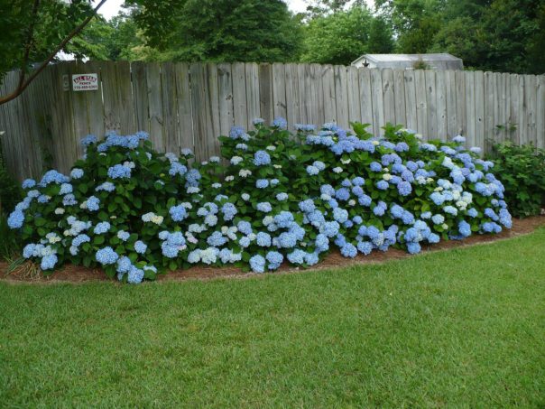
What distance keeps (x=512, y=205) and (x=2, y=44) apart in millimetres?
5751

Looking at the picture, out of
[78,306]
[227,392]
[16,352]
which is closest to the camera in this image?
[227,392]

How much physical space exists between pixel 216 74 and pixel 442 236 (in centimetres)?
280

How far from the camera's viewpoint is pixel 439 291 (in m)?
3.66

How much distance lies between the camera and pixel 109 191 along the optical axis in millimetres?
4238

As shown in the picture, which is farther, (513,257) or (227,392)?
(513,257)

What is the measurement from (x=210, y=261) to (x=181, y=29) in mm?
19229

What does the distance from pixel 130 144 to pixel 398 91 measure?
338 cm

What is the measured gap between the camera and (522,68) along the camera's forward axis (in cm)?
2038

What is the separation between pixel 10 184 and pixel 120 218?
2409 millimetres

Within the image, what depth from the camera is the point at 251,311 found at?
333cm

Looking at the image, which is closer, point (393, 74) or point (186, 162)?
point (186, 162)

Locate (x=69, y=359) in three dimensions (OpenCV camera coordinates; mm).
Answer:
(-1085, 831, 2695)

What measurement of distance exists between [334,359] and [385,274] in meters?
1.62

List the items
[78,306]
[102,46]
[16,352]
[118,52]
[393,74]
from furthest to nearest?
[118,52]
[102,46]
[393,74]
[78,306]
[16,352]

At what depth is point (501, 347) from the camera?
274 centimetres

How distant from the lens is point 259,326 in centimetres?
307

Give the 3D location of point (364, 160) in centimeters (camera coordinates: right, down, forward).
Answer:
(92, -44, 503)

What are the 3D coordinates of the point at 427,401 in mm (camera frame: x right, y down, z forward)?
(691, 878, 2248)

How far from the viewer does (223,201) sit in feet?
14.7

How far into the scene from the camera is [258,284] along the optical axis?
3883mm

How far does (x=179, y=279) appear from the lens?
13.4ft

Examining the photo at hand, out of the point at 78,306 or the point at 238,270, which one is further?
the point at 238,270
